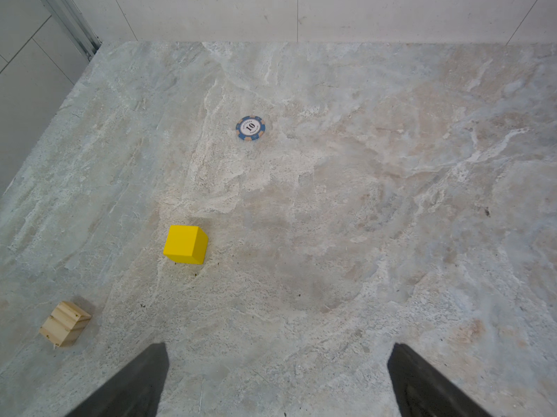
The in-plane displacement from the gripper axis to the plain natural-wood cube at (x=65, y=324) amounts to 20.2 centimeters left and 9.6 centimeters down.
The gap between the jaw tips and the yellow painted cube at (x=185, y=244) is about 16.6 centimeters.
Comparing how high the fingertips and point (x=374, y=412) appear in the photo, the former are higher.
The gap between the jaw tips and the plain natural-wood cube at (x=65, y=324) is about 24.6 centimeters.
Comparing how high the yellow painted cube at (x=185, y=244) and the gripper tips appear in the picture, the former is higher.
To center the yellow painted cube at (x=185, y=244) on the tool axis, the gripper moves 8.8 centimeters left and 3.6 centimeters down.
